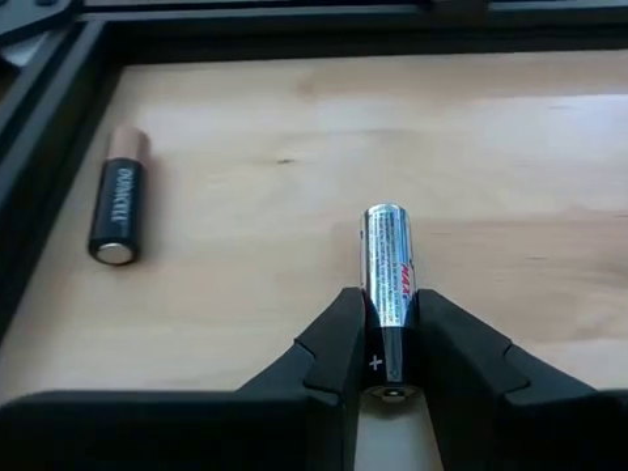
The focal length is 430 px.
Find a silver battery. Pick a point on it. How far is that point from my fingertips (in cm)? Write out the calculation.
Where the fingertips would meet: at (390, 314), depth ~ 11.0 cm
Silver battery: at (389, 280), depth ~ 10.4 cm
Ahead = object depth - fingertip depth = 10.4 - 11.0 = -0.6 cm
Right of the fingertips ~ -0.1 cm
Down from the fingertips ~ -0.9 cm
Total distance = sqrt(ahead**2 + right**2 + down**2) = sqrt((-0.6)**2 + (-0.1)**2 + (-0.9)**2) = 1.1 cm
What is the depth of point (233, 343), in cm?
11.2
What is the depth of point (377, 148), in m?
0.156
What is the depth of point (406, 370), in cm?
9.3
